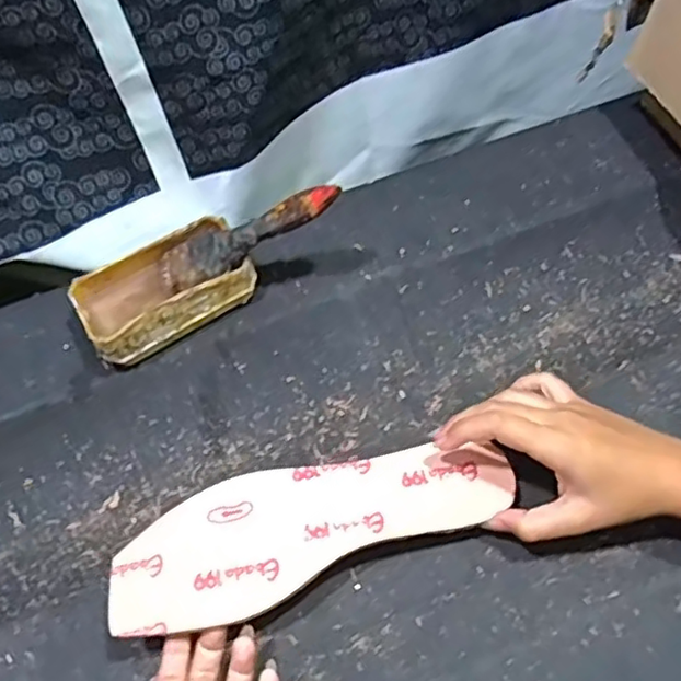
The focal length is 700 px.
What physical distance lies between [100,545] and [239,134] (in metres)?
0.375

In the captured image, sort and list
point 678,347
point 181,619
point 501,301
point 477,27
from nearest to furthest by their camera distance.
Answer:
point 181,619 < point 678,347 < point 501,301 < point 477,27

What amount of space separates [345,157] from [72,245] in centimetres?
30.2

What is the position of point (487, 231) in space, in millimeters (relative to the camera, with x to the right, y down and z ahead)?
(117, -86, 557)

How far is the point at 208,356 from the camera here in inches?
20.56

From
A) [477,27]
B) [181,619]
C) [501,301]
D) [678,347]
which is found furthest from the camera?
[477,27]

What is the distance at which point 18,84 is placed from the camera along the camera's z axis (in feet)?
1.859

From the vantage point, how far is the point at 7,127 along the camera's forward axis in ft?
1.906

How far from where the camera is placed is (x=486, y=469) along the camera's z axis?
437mm

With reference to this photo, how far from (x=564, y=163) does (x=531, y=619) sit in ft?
1.198

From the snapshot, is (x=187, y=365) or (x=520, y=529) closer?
(x=520, y=529)

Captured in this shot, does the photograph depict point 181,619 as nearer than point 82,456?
Yes

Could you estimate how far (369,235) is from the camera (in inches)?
22.10

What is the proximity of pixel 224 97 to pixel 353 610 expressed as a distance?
43.5 centimetres

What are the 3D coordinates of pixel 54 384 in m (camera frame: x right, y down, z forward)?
(-0.209, 0.032, 0.513)

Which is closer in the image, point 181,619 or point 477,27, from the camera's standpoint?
point 181,619

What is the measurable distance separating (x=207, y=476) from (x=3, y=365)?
0.572ft

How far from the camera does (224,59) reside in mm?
591

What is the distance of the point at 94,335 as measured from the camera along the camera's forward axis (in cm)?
48.7

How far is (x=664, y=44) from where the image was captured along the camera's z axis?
1.694ft

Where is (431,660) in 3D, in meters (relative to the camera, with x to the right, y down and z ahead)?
(0.053, 0.184, 0.405)

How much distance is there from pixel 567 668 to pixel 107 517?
311 millimetres

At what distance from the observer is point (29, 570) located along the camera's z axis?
47.4 centimetres
